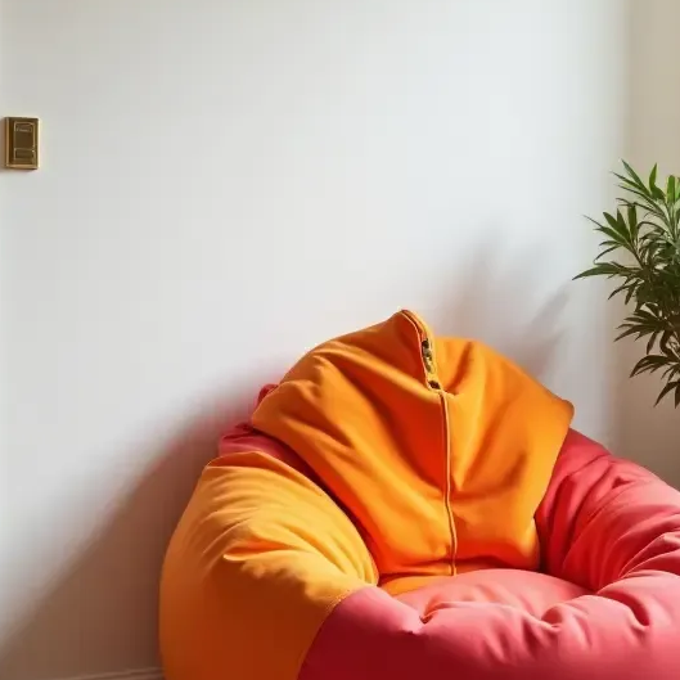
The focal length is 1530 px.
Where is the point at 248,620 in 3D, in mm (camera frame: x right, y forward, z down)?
(-164, 2801, 507)

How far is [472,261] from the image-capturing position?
3.70m

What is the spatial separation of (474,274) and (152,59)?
939 mm

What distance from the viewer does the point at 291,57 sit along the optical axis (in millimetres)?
3462

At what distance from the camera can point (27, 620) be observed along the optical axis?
325cm

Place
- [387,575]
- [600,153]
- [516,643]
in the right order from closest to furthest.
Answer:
[516,643]
[387,575]
[600,153]

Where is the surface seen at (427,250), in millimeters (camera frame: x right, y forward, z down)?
(209, 3644, -215)

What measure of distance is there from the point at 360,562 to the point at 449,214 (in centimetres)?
93

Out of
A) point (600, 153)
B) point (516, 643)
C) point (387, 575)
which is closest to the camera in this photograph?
point (516, 643)

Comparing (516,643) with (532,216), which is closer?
(516,643)

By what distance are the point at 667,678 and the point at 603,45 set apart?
5.71ft

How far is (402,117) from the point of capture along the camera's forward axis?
3595mm

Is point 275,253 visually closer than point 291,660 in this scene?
No

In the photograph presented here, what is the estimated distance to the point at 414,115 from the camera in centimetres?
361

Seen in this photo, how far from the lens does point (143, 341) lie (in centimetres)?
335

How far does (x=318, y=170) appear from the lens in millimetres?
3504

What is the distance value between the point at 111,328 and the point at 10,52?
2.01 feet

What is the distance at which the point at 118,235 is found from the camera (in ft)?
10.8

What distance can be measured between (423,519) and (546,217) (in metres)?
0.92

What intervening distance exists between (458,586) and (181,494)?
679 mm

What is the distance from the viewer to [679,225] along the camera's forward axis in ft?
11.8

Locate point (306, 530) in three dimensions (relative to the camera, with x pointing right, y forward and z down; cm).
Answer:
(-7, 304, 38)

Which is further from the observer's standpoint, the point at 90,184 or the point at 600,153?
the point at 600,153
